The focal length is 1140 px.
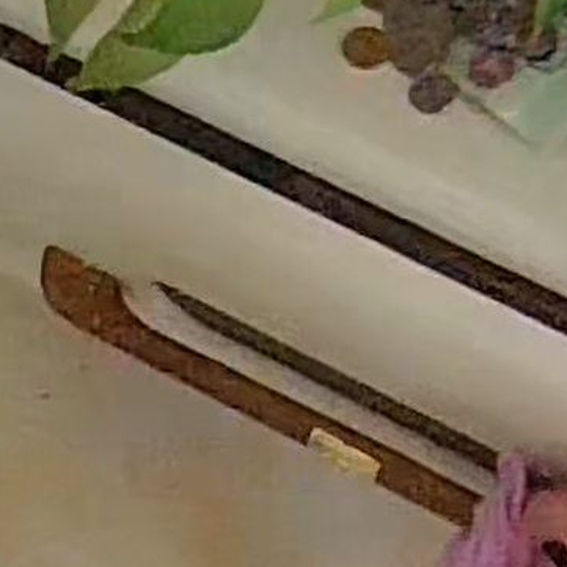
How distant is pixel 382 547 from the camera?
808mm

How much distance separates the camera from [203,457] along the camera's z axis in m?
0.856

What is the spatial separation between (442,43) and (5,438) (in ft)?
1.700

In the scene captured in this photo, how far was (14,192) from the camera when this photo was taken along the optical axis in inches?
34.42

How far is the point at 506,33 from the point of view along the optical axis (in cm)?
45.9

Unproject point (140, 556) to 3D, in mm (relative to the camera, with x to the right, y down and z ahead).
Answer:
(-106, 202, 843)

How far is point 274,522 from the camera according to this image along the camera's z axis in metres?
0.837

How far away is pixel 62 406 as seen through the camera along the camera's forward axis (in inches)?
34.19

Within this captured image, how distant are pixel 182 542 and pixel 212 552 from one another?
0.076ft

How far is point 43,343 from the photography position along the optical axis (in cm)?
88.1

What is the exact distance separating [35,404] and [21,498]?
70 millimetres

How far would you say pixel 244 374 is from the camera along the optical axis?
574mm

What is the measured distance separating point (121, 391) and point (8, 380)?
0.081m

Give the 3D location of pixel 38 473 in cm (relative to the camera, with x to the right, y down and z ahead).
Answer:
(-17.9, 14.1, 85.4)

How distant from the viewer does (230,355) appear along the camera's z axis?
577mm

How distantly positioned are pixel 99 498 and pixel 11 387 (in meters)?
0.104

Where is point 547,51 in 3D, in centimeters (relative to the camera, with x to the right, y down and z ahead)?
(10.5, -9.2, 45.5)
